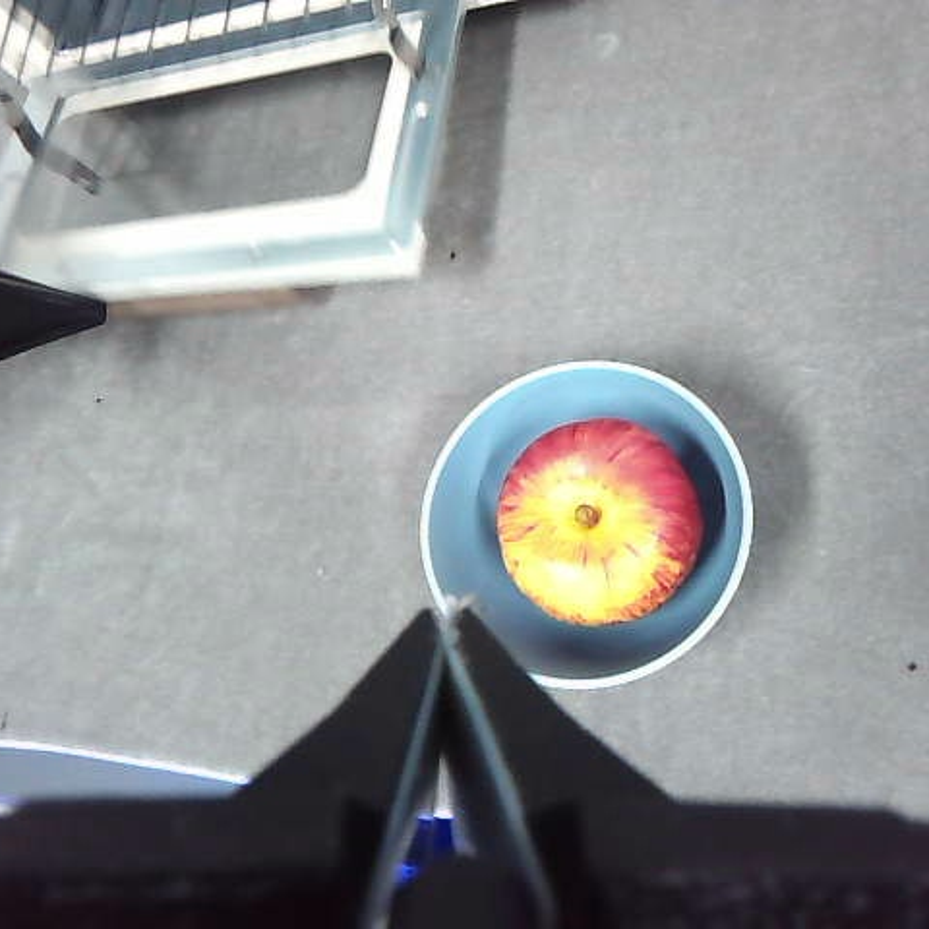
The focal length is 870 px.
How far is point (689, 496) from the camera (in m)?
0.302
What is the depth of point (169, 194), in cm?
52.5
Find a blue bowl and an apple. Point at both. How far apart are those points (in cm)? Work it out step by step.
Blue bowl: at (560, 653), depth ≈ 32.1 cm
Apple: at (599, 508), depth ≈ 30.2 cm
Offset in the image plane ≈ 5.6 cm
Depth offset = 32.1 - 30.2 = 1.9 cm
Total distance = √(offset in the image plane² + depth offset²) = √(5.6² + 1.9²) = 5.9 cm
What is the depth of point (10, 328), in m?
0.408
